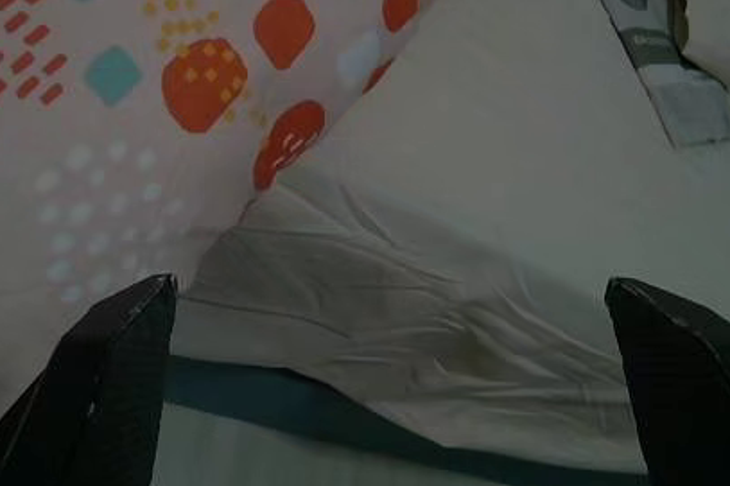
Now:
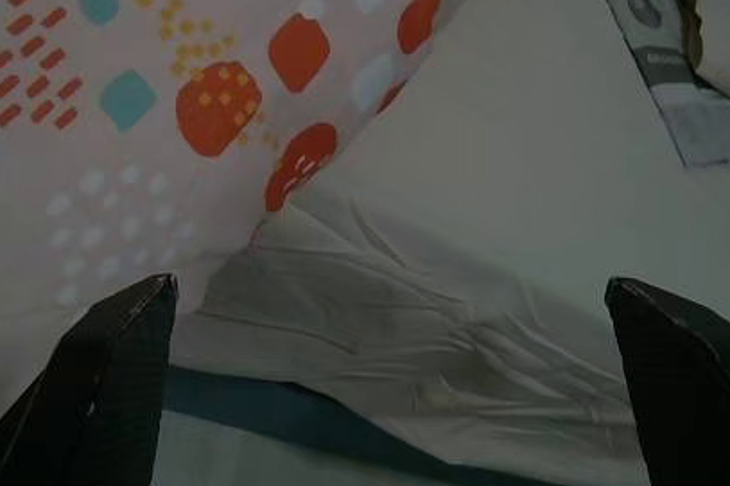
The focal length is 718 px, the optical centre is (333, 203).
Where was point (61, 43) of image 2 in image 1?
[45, 20]
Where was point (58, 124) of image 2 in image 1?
[44, 100]
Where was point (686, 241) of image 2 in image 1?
[675, 220]
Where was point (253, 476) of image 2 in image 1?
[250, 465]
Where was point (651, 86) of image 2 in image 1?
[638, 67]
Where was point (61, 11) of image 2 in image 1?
out of view
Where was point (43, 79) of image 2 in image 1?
[28, 55]
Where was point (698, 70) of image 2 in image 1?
[684, 51]
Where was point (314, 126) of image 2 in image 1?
[301, 104]
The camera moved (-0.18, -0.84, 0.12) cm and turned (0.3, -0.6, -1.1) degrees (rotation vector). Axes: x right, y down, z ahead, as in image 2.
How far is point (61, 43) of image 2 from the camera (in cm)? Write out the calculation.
Match in image 1: (45, 20)
Lens distortion: small
With the camera's turn undone = (45, 20) rotated by (-0.3, 0.6, 1.1) degrees = (58, 19)
Parallax in y = 19 - 43 = -24 px
Pixels from centre = 19 - 203 = -184 px
Depth = (focal length * move down - pixels from centre * move ahead) / parallax = (718 * (-0.84) - (-184) * 0.12) / (-24) = (-603.12 - (-22.08)) / (-24) = -581.04 / (-24) = 24.2 cm
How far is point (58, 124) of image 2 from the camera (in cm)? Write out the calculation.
Match in image 1: (44, 100)
Lens distortion: small
With the camera's turn undone = (44, 100) rotated by (-0.3, 0.6, 1.1) degrees = (55, 99)
Parallax in y = 99 - 124 = -25 px
Pixels from centre = 99 - 203 = -104 px
Depth = (focal length * move down - pixels from centre * move ahead) / parallax = (718 * (-0.84) - (-104) * 0.12) / (-25) = (-603.12 - (-12.48)) / (-25) = -590.64 / (-25) = 23.6 cm
